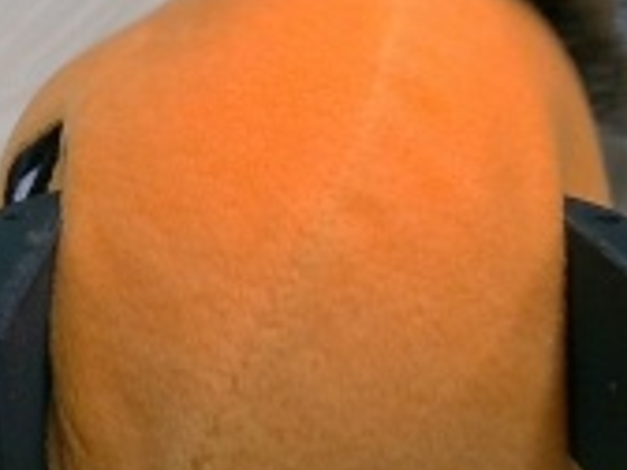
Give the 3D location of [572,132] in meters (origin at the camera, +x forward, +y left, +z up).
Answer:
(0.111, -0.034, 0.014)

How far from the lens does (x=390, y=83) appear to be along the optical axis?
0.09 metres

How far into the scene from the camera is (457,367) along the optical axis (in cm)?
8.2

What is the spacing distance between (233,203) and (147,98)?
0.02m

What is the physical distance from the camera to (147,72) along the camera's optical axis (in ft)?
0.30

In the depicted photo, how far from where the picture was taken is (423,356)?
81 millimetres

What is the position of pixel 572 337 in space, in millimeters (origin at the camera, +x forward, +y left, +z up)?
(93, -28, -11)

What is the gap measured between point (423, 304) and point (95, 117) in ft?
0.14

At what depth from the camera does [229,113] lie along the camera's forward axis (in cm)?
8.4

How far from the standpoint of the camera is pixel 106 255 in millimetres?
83

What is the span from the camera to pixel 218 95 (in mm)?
86

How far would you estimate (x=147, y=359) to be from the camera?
78 mm

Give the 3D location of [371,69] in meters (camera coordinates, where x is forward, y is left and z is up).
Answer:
(0.086, -0.006, 0.018)

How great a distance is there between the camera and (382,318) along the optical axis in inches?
3.13

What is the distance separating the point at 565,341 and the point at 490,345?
0.01 m
